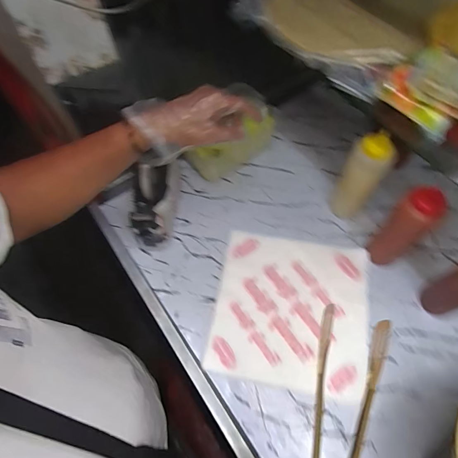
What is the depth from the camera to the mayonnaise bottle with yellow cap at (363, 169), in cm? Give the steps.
Edge pixels: (389, 136), (331, 211)
Physical span parallel to the image plane ≈ 16.4 cm
Span in the image = √((389 − 331)² + (211 − 136)²) = 95 px
Focal length ≈ 330 px
Depth = focal length × physical span / span in the image = 330 × 16.4 / 95 = 57.0 cm
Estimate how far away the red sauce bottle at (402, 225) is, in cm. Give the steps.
Edge pixels: (371, 260), (440, 190)
Physical span parallel to the image plane ≈ 15.6 cm
Span in the image = √((440 − 371)² + (260 − 190)²) = 98 px
Depth = focal length × physical span / span in the image = 330 × 15.6 / 98 = 52.5 cm
